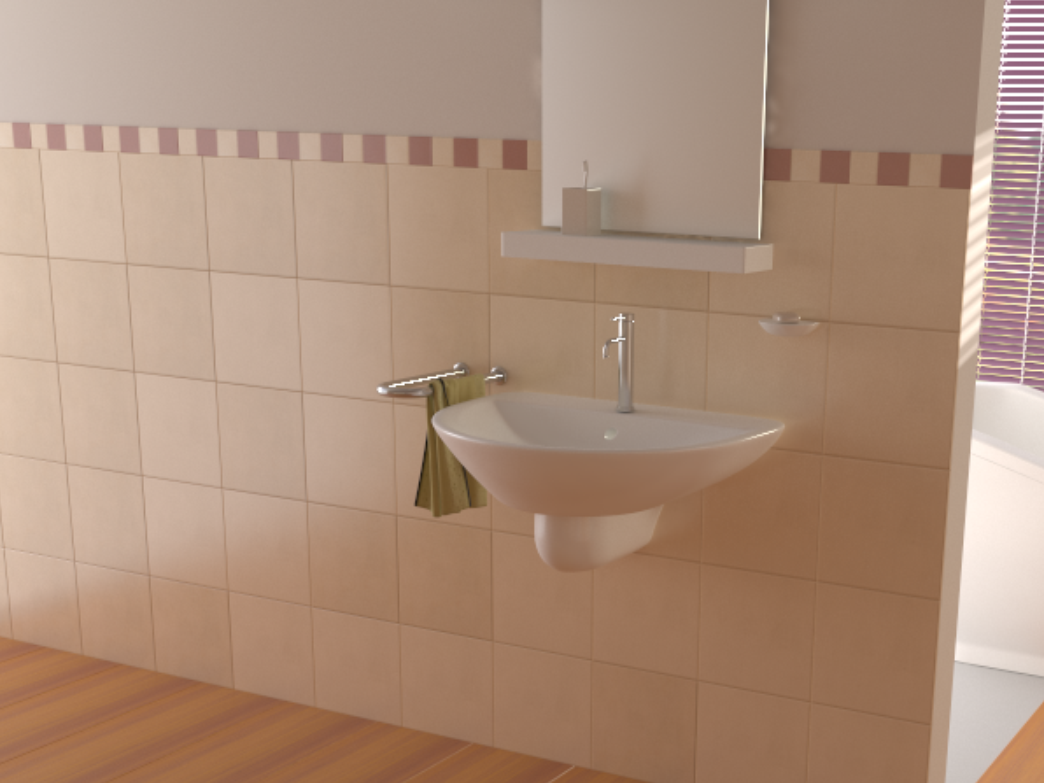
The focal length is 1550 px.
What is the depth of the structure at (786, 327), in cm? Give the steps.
Opposite edges: (758, 323), (818, 327)
Physical size ≈ 11.8 cm
Size in pixels = √((818 - 758)² + (327 - 323)²) = 60 px
Distance = focal length · physical size / size in pixels = 1550 · 11.8 / 60 = 304.8 cm
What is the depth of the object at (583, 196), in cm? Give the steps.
Opposite edges: (586, 160), (584, 235)
Physical size ≈ 15.2 cm
Size in pixels = √((586 - 584)² + (235 - 160)²) = 75 px
Distance = focal length · physical size / size in pixels = 1550 · 15.2 / 75 = 314.1 cm
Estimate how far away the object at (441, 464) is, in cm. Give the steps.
Opposite edges: (450, 376), (452, 513)
Physical size ≈ 29.5 cm
Size in pixels = √((452 - 450)² + (513 - 376)²) = 137 px
Distance = focal length · physical size / size in pixels = 1550 · 29.5 / 137 = 333.8 cm
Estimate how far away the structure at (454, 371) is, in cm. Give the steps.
Opposite edges: (376, 389), (505, 369)
Physical size ≈ 27.9 cm
Size in pixels = √((505 - 376)² + (389 - 369)²) = 131 px
Distance = focal length · physical size / size in pixels = 1550 · 27.9 / 131 = 330.1 cm
